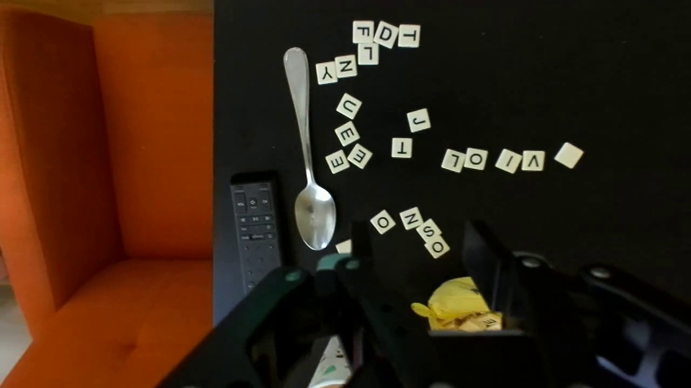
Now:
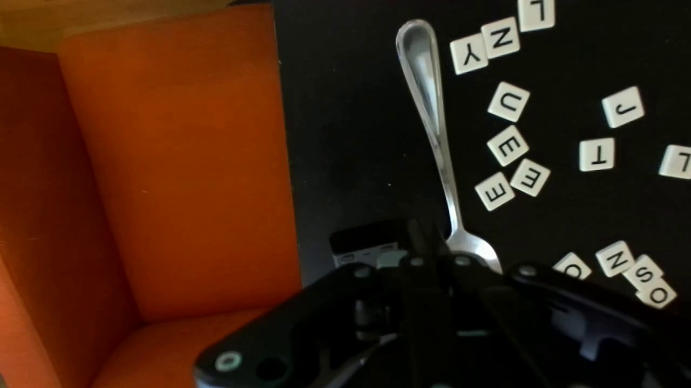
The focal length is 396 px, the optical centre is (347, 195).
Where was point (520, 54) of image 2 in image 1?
[357, 78]
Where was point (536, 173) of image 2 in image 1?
[363, 154]
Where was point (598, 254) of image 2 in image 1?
[400, 213]
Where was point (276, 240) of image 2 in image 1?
hidden
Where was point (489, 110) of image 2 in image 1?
[336, 109]
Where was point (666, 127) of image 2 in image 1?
[446, 137]
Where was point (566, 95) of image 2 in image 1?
[383, 107]
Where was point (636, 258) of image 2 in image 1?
[424, 220]
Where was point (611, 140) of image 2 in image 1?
[410, 139]
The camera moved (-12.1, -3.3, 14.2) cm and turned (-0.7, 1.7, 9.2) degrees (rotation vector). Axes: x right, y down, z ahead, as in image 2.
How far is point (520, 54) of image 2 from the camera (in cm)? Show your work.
Match in image 1: (357, 78)
Lens distortion: small
Corrected for the turn = (357, 78) rotated by (0.7, -1.7, -9.2) degrees = (326, 74)
Parallax in x = 326 − 520 = -194 px
Pixels from centre = 326 − 347 = -21 px
Depth = (focal length × move right − pixels from centre × move ahead) / parallax = (396 × (-12.1) − (-21) × 14.2) / (-194) = (-4791.6 − (-298.2)) / (-194) = -4493.4 / (-194) = 23.2 cm
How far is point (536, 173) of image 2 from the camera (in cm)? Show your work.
Match in image 1: (363, 154)
Lens distortion: small
Corrected for the turn = (363, 154) rotated by (0.7, -1.7, -9.2) degrees = (344, 148)
Parallax in x = 344 − 536 = -192 px
Pixels from centre = 344 − 347 = -3 px
Depth = (focal length × move right − pixels from centre × move ahead) / parallax = (396 × (-12.1) − (-3) × 14.2) / (-192) = (-4791.6 − (-42.6)) / (-192) = -4749 / (-192) = 24.7 cm
